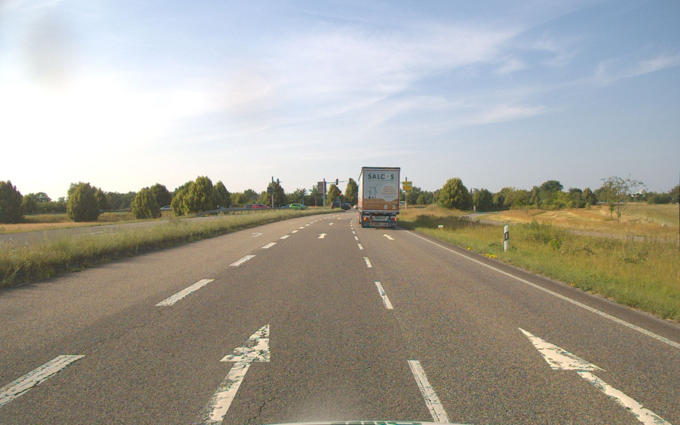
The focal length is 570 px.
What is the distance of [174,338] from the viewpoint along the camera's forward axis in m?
6.56

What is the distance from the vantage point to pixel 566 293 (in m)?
10.3

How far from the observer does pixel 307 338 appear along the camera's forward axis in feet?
21.4

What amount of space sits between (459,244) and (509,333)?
54.7ft

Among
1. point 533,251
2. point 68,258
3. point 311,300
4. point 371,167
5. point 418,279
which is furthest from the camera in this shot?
point 371,167

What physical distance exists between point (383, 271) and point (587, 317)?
5871mm

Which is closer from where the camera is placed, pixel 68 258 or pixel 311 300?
pixel 311 300

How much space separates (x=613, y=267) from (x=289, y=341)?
1067 cm

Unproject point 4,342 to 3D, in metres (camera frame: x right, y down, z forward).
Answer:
(-3.75, 1.39, 6.29)

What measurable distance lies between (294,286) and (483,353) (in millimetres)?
5302

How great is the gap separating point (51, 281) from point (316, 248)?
10197mm

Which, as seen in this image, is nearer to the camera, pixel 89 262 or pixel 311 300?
pixel 311 300

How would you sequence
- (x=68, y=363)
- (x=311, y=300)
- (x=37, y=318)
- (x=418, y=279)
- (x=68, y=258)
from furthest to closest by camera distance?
1. (x=68, y=258)
2. (x=418, y=279)
3. (x=311, y=300)
4. (x=37, y=318)
5. (x=68, y=363)

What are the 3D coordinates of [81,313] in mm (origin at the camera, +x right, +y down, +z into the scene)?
(-3720, 1404, 8042)

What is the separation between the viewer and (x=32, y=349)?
5.95m

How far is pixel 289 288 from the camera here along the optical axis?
1051 cm

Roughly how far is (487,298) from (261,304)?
150 inches

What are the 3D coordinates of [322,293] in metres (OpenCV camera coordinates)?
(-0.40, 1.41, 10.04)

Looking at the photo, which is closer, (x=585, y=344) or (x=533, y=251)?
(x=585, y=344)

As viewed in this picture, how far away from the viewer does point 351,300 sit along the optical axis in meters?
9.19

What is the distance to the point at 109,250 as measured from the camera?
1571 centimetres

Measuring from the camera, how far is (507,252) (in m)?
17.4

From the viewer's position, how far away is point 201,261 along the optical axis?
15.3m
